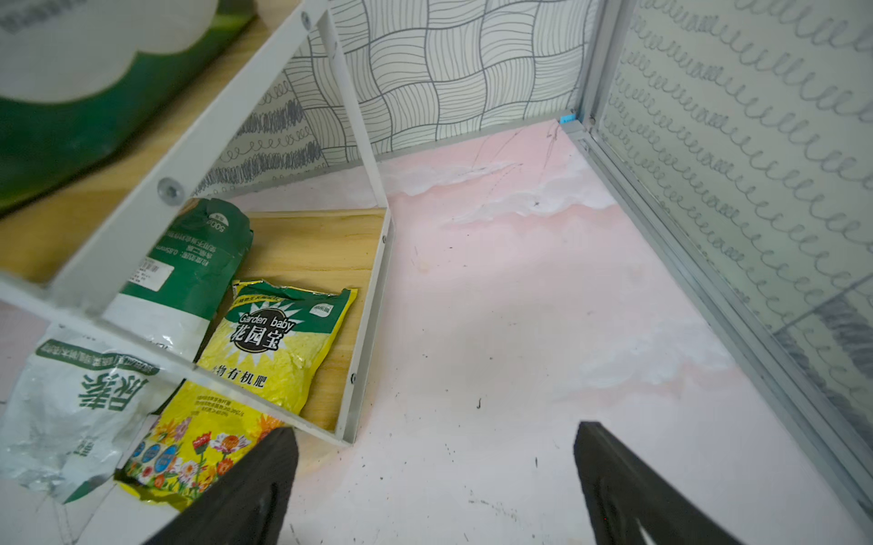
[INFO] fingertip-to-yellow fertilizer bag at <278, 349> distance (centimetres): 16.2
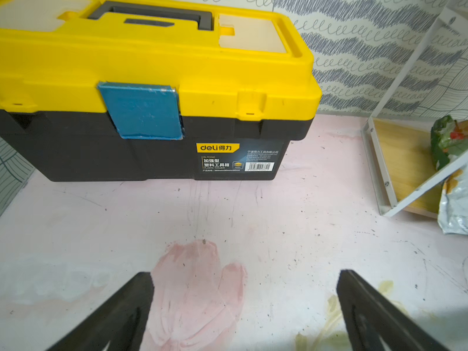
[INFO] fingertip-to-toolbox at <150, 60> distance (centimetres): 17.8
